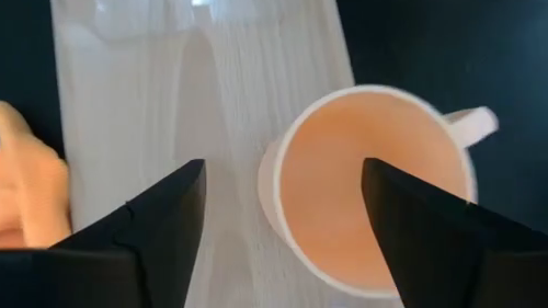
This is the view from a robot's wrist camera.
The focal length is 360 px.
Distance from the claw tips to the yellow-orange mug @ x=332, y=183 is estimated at 135 mm.
